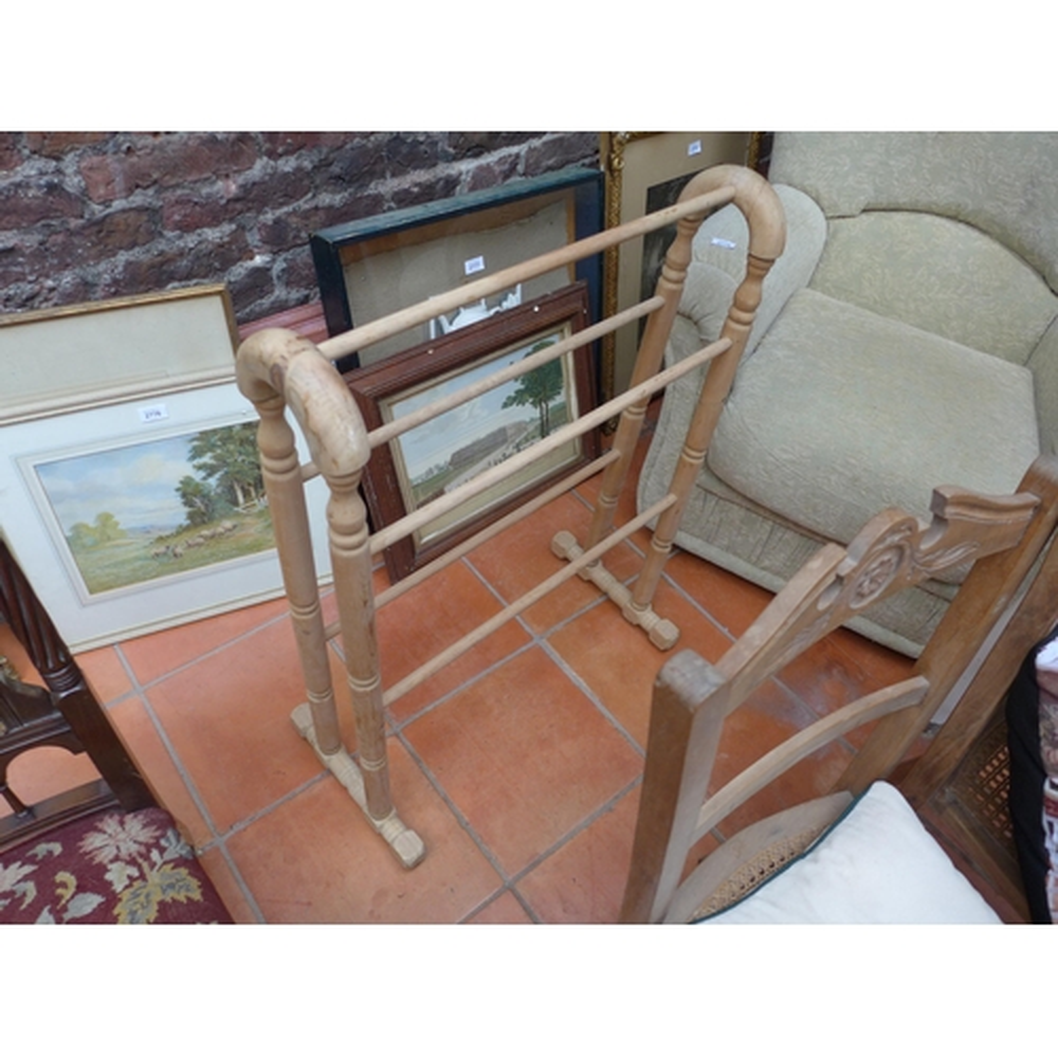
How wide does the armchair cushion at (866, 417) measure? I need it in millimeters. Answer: 535 millimeters
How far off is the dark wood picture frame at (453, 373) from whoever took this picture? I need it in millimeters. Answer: 1779 millimeters
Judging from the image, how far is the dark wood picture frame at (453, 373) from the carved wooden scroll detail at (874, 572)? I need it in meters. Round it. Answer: 0.93 meters
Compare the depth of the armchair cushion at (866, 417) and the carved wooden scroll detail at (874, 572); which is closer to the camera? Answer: The carved wooden scroll detail
